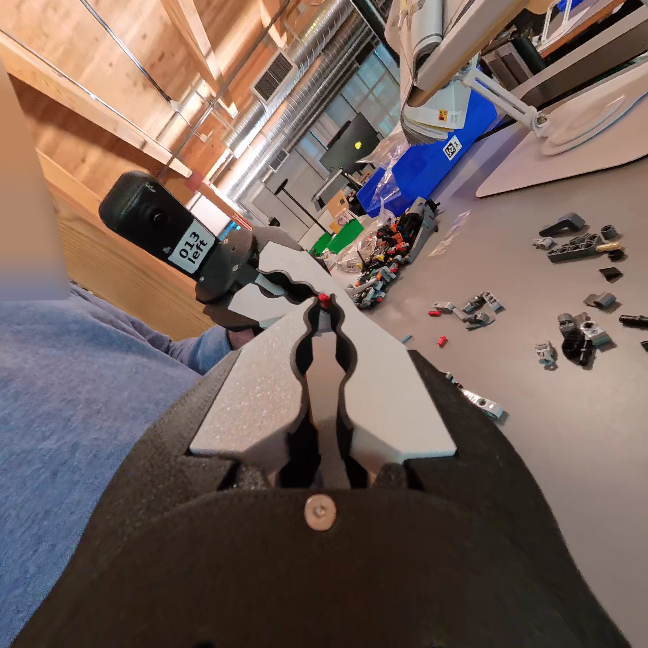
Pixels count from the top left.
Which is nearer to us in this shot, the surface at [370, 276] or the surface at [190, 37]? The surface at [370, 276].
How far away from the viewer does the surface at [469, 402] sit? Approximately 7.6 centimeters.
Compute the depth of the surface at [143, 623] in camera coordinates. Approximately 3.8 centimeters.
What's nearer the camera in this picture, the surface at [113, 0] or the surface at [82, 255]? The surface at [82, 255].
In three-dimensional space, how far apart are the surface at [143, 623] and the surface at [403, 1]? Approximately 58.4 centimeters.
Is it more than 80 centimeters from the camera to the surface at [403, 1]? No.
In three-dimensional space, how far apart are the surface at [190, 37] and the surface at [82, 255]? Approximately 359.2 centimeters.
